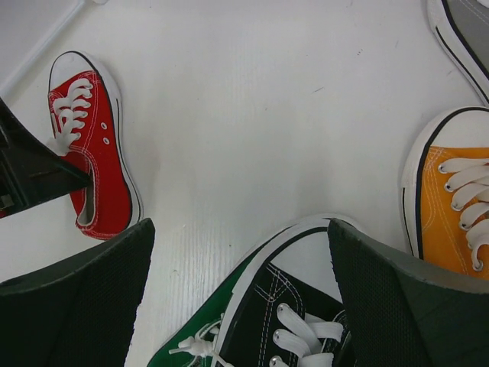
Shove the green shoes at x=222, y=322 away from the black shoe at x=298, y=313: does it go right or left in this picture?
(A) left (B) right
A
Suppose a light puff of air blows the green shoes at x=222, y=322 slightly toward the camera's right. Do the green shoes at x=222, y=322 and the black shoe at x=298, y=313 end up closer together or further apart?
(A) further apart (B) closer together
B
